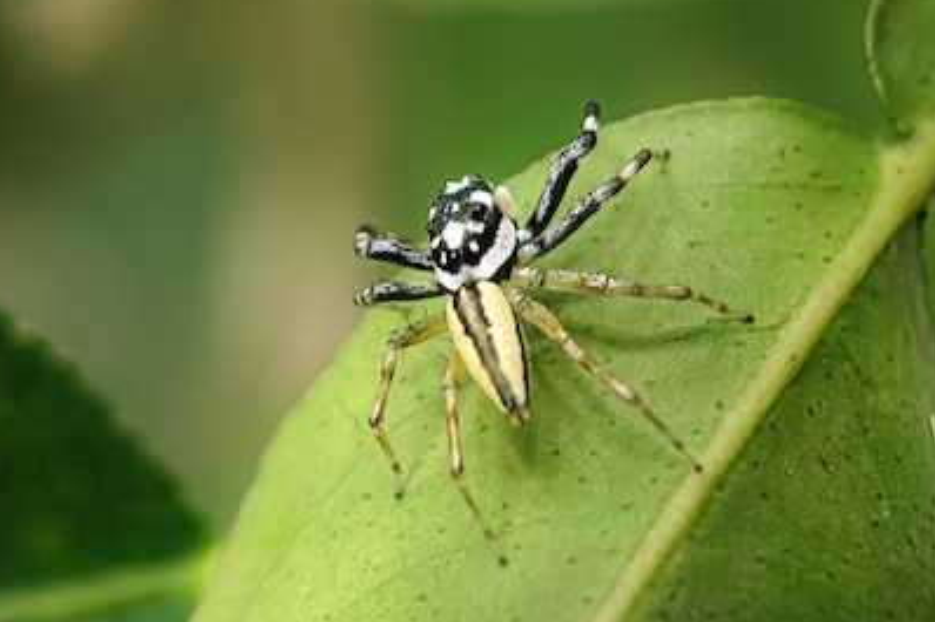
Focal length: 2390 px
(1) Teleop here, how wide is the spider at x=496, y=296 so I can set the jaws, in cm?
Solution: 1.6 centimetres wide.
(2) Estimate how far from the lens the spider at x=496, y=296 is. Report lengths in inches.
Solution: Estimated at 3.6 inches.
